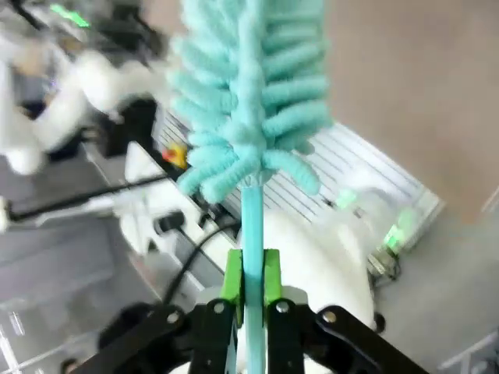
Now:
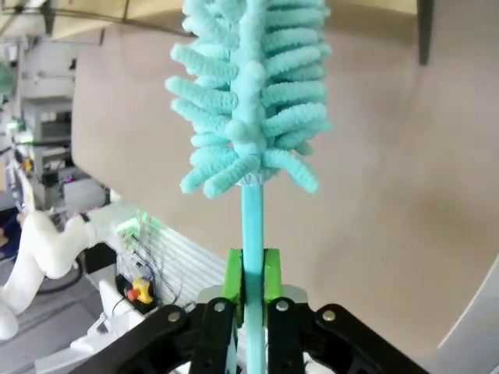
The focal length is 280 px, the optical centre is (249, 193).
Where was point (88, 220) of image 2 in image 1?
[145, 66]
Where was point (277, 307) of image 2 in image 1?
on the gripper
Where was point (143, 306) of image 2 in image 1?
[172, 170]
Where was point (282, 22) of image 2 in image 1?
moved
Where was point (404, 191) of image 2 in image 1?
[467, 51]
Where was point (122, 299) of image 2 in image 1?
[151, 161]
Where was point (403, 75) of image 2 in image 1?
out of view
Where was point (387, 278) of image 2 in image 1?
[447, 123]
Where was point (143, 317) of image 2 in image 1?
[169, 180]
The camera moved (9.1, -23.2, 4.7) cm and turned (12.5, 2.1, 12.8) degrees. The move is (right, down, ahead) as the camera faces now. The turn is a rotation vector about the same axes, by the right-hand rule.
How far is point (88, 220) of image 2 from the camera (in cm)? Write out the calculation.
Match in image 1: (145, 66)
Lens distortion: too large to triangulate
Estimated depth ~ 80.9 cm
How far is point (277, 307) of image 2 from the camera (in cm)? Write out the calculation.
Match in image 1: it moves with the camera, so can't triangulate
Estimated depth ~ 10.6 cm
